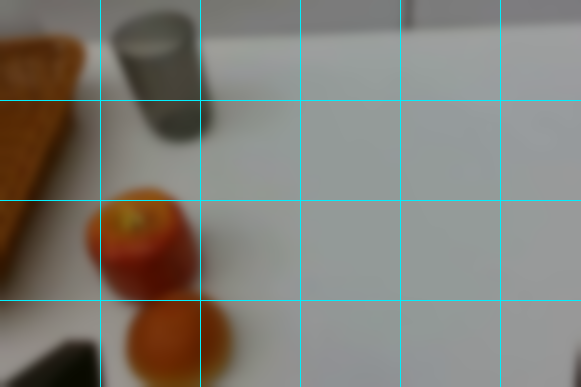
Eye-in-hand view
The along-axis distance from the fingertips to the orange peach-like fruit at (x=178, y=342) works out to 211 millimetres.
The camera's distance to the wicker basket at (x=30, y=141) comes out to 467 millimetres.
